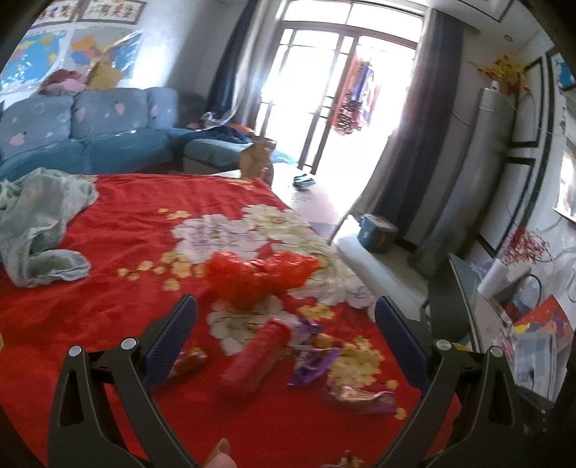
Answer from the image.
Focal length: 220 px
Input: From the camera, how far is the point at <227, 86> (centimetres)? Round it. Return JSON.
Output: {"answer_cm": 209}
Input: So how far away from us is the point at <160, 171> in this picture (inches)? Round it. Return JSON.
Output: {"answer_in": 69}
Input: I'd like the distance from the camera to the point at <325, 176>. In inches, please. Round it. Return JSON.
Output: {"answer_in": 104}
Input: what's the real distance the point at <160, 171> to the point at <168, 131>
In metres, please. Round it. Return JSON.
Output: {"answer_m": 0.52}
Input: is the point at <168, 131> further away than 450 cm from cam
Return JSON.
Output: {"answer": false}
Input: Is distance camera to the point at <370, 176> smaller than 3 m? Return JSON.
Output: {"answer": true}
